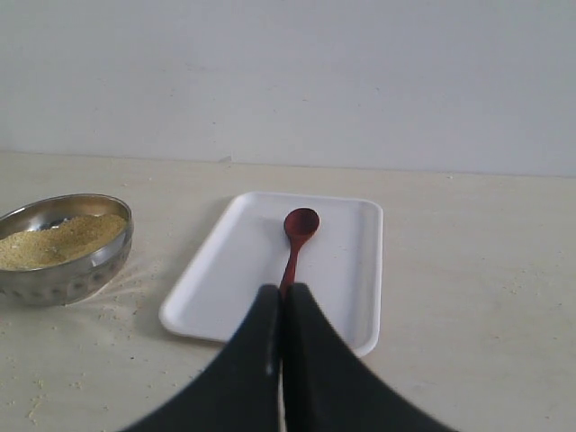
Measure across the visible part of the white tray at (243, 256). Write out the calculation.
Physical size ≈ 19.7 cm
Edges: (193, 260), (381, 280)
Size in the image = √((381 - 193)² + (280 - 260)²) = 189 px
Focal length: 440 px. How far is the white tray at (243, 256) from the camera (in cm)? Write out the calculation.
Depth = focal length × physical size / size in the image = 440 × 19.7 / 189 = 45.9 cm
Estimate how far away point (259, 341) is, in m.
0.086
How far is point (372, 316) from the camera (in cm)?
39.9
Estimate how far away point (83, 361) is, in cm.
37.1
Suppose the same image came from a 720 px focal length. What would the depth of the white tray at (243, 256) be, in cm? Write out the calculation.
Depth = focal length × physical size / size in the image = 720 × 19.7 / 189 = 75.0 cm
